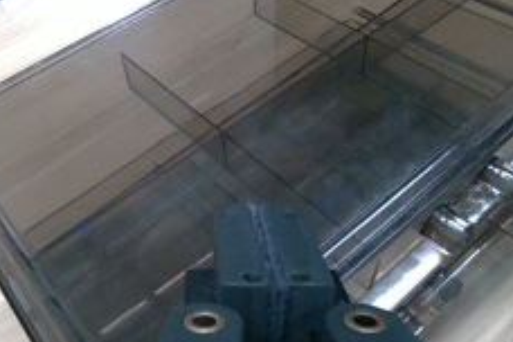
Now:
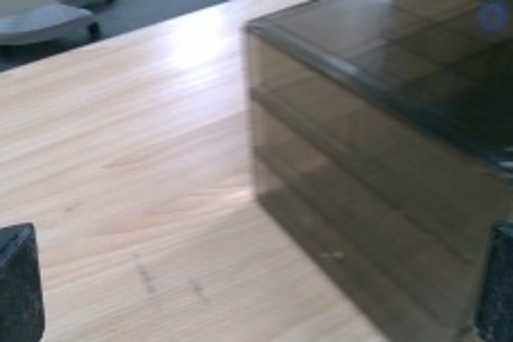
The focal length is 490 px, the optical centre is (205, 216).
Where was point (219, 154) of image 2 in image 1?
hidden
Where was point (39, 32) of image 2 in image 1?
out of view
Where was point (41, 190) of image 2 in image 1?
out of view
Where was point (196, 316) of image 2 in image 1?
out of view
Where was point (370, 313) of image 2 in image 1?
out of view
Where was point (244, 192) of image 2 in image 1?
hidden
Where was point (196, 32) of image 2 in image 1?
out of view
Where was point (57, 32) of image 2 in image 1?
out of view
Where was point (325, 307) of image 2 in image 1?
out of view
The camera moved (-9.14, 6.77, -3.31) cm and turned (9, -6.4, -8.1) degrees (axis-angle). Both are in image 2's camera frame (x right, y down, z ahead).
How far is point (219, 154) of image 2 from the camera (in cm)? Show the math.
In image 1: hidden, so can't triangulate
Estimated depth ≈ 31.0 cm
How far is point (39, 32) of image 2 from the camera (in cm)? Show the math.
In image 1: out of view, so can't triangulate
Estimated depth ≈ 175.1 cm
